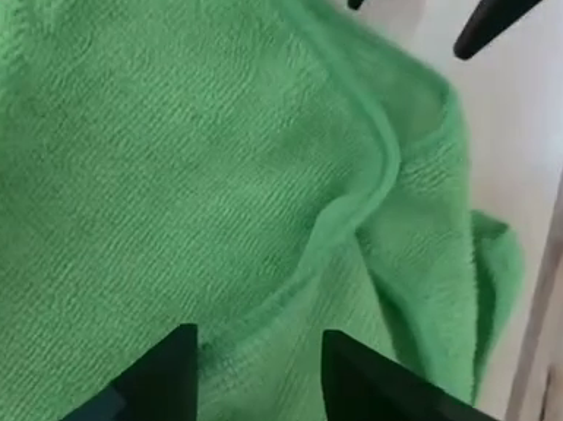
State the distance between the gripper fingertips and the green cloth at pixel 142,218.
Roughly 0.05 m.

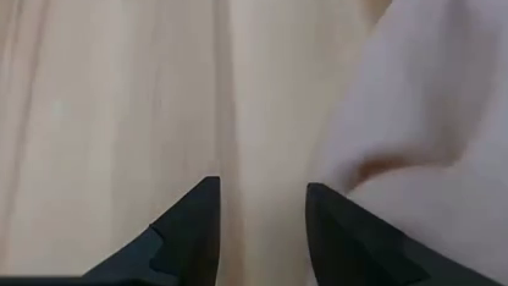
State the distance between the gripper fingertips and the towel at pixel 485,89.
Roughly 0.07 m.

